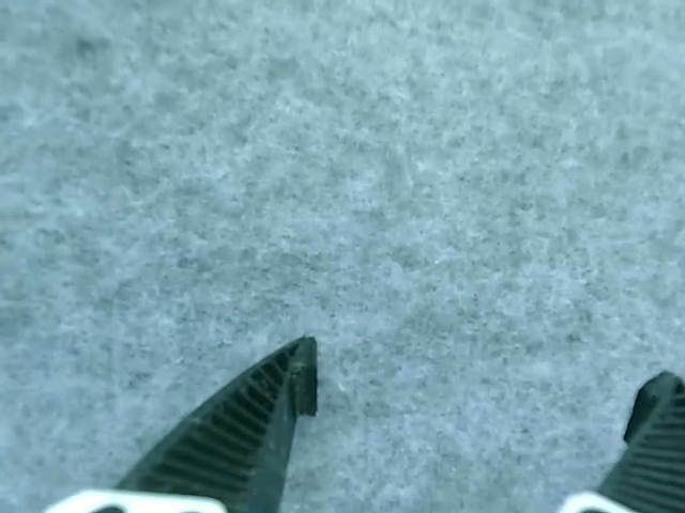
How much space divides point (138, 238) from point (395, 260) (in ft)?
0.208

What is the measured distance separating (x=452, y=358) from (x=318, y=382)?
0.035 m

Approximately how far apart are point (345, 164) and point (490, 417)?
76 mm

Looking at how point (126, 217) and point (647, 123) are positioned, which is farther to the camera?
point (647, 123)

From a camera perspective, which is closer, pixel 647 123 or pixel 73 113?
pixel 73 113

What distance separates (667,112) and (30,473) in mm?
190

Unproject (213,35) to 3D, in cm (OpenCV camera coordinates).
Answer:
(-3.5, -5.5, 12.1)

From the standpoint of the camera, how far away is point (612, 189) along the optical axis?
135 millimetres

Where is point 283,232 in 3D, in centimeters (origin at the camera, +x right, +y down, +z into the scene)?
(-1.8, -0.6, 12.1)

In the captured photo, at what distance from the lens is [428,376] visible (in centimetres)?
12.5

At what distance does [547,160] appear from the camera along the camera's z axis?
13.3 centimetres

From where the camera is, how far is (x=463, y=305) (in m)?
0.127

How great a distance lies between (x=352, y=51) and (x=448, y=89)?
0.090 feet

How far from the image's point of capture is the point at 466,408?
0.126 meters

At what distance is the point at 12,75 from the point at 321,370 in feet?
0.336

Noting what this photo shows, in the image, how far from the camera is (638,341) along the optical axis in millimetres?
134

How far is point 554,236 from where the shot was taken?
13.2cm

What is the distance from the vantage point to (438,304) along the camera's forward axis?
0.126 meters

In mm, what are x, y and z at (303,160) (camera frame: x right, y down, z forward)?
(-13, -24, 123)

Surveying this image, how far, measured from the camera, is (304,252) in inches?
4.79
